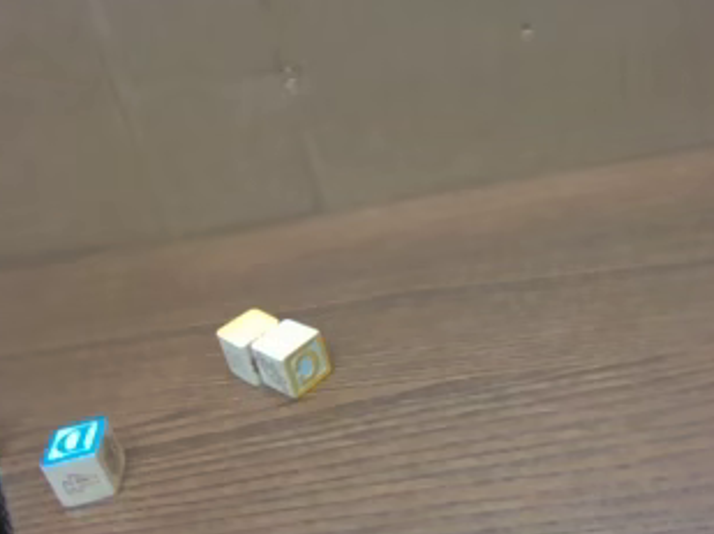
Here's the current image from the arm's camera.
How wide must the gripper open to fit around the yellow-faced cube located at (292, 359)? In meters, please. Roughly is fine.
0.04 meters

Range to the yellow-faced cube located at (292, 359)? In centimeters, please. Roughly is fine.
41 centimeters

